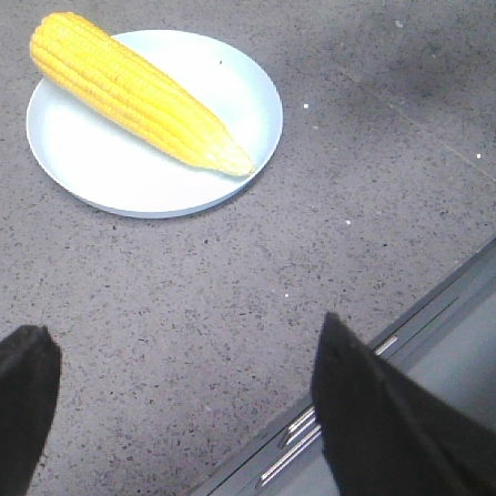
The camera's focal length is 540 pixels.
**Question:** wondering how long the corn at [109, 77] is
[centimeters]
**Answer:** 17.8 centimeters.

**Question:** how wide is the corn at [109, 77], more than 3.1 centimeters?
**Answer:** Yes.

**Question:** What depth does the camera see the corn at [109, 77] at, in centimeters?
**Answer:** 36.5 centimeters.

